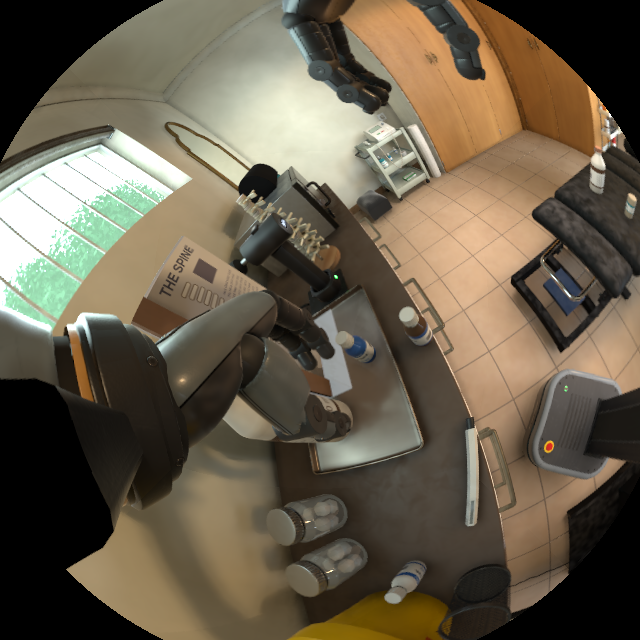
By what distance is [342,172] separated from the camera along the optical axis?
6.254 feet

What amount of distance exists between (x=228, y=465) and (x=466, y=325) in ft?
4.231

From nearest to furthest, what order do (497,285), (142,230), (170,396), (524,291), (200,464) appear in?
1. (170,396)
2. (200,464)
3. (142,230)
4. (524,291)
5. (497,285)

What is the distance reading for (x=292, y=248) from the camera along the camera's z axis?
0.403 meters

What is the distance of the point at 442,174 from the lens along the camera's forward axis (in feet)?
5.350

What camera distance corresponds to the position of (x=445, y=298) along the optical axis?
121.2 centimetres

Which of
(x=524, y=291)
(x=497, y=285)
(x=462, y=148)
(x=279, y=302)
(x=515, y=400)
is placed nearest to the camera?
(x=279, y=302)

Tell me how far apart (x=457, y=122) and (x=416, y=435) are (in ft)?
8.374

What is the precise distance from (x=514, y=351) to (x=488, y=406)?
32.3 centimetres

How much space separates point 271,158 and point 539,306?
2430 millimetres

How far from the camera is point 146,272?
0.379 meters

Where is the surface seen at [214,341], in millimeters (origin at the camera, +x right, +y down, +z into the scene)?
(-37, 7, 68)

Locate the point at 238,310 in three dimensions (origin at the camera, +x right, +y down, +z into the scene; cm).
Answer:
(-3.7, -0.4, 9.3)

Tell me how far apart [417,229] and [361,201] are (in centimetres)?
71.5

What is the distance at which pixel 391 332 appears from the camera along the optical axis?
360 millimetres

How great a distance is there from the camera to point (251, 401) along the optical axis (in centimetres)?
8.4

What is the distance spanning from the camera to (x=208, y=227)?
2.169 feet

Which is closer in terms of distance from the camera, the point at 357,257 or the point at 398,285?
the point at 398,285

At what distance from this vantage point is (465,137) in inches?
48.89

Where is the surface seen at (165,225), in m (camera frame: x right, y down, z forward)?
(-0.466, -0.285, 0.486)

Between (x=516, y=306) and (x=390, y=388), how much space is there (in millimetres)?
1166

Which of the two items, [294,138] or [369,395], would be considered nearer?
[369,395]

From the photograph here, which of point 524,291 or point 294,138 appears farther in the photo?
point 294,138
